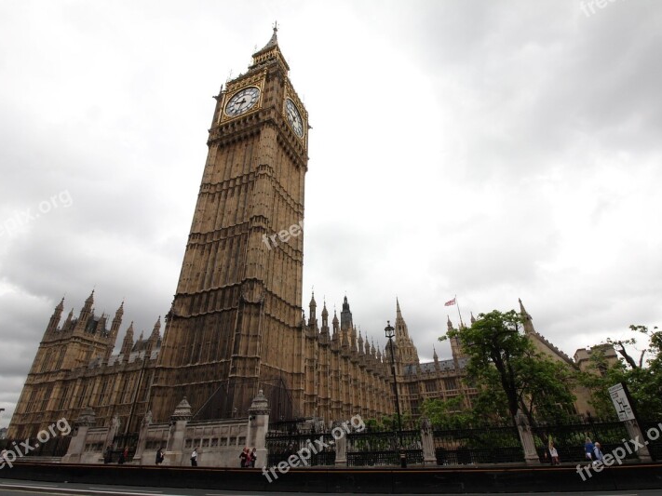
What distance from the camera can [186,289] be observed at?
114 ft

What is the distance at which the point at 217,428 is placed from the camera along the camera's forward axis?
756 inches

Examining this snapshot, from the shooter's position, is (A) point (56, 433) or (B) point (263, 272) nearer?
(B) point (263, 272)

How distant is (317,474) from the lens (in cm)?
1146

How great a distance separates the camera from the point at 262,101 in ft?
142

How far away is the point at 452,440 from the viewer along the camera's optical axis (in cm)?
1672

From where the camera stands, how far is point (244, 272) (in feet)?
108

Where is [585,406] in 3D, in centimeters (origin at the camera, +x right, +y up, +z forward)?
(2653, -1653, 3598)

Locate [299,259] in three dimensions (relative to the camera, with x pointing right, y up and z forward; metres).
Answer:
(-3.64, -1.28, 40.28)

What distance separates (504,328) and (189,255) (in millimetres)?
29591

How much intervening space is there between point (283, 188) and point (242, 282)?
14008 millimetres

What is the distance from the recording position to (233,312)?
31517mm

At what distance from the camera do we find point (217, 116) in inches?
1838

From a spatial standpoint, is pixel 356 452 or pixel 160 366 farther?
pixel 160 366

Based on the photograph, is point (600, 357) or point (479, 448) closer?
point (479, 448)

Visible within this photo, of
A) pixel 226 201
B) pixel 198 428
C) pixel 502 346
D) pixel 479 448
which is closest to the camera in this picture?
pixel 479 448

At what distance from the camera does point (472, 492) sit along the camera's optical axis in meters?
10.2

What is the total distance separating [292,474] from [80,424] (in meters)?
18.1

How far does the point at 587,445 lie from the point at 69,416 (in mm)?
74086

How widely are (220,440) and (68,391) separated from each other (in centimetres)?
6235

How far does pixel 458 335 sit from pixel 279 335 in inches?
643

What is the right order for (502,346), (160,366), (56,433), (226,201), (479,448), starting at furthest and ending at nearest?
(56,433)
(226,201)
(160,366)
(502,346)
(479,448)

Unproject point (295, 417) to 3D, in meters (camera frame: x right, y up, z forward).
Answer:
(-3.05, -14.59, 30.22)
